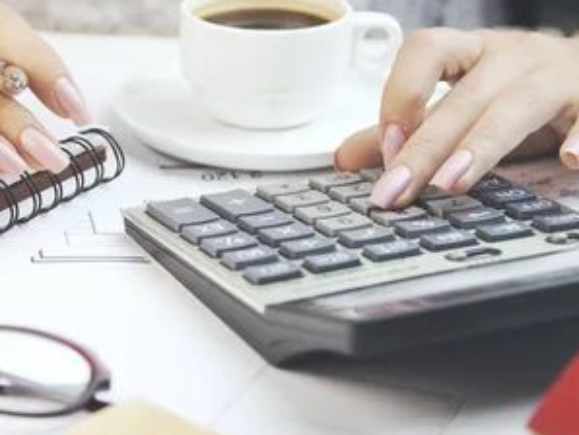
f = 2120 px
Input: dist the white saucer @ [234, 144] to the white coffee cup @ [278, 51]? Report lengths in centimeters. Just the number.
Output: 4.3
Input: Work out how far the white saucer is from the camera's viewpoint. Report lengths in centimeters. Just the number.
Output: 87.8
